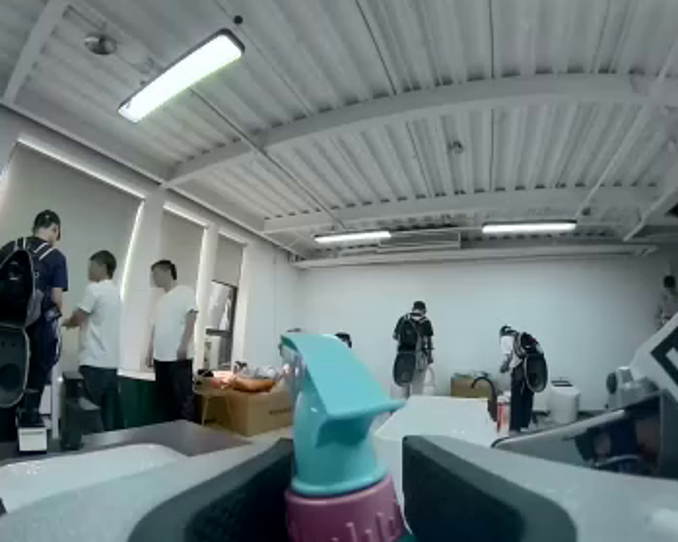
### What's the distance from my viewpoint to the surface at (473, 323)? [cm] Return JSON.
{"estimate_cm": 449.9}

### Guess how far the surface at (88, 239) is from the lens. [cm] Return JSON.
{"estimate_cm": 265.1}

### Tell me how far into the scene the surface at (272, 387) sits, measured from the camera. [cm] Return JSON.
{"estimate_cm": 316.8}

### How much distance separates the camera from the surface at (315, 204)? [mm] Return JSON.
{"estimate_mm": 4186}

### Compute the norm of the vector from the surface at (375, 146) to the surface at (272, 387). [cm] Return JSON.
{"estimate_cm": 284.1}

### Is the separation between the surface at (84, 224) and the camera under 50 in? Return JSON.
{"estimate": false}

